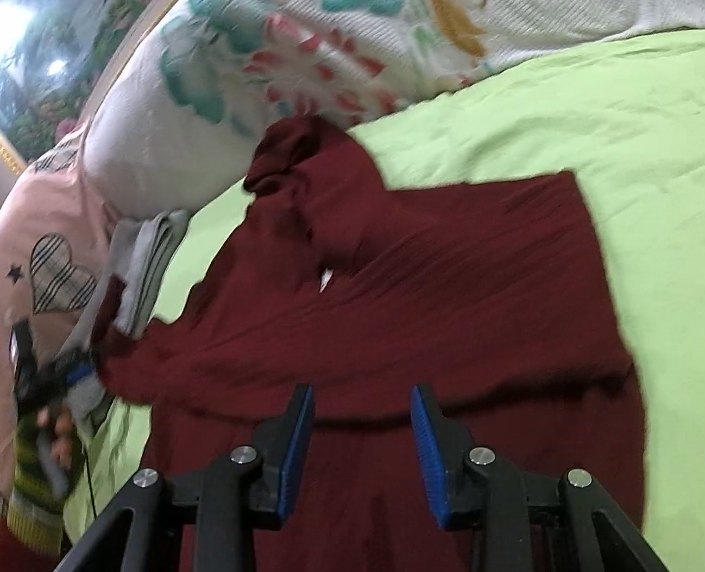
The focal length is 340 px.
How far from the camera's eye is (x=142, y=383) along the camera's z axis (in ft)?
1.285

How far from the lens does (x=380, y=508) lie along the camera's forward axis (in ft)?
0.541

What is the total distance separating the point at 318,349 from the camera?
0.267 metres

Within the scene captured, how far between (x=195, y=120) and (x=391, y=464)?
58.6 centimetres

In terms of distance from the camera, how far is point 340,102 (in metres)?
0.451

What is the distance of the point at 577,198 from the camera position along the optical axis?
18.9 cm

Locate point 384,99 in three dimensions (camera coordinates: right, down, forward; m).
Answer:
(0.043, -0.272, 0.434)

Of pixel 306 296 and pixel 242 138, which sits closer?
pixel 306 296

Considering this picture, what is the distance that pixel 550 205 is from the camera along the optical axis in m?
0.198

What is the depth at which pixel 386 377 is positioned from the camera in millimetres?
211

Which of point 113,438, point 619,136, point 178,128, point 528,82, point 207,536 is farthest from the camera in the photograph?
point 178,128

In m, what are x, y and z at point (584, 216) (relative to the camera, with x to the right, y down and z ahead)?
(0.150, -0.049, 0.179)

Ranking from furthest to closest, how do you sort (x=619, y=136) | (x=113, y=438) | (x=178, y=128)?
1. (x=178, y=128)
2. (x=113, y=438)
3. (x=619, y=136)

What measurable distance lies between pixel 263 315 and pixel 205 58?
1.378 ft

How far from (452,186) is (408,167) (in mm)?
77

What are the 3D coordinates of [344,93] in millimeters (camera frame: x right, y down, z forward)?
(-15, -284, 436)

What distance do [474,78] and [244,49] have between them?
0.332 m

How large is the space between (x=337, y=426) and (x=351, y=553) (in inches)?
3.58

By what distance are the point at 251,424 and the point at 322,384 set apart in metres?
0.075

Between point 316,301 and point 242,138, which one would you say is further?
point 242,138

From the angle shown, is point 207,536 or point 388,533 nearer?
point 207,536

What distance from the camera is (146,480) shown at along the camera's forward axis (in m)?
0.062

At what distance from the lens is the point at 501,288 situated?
0.193m
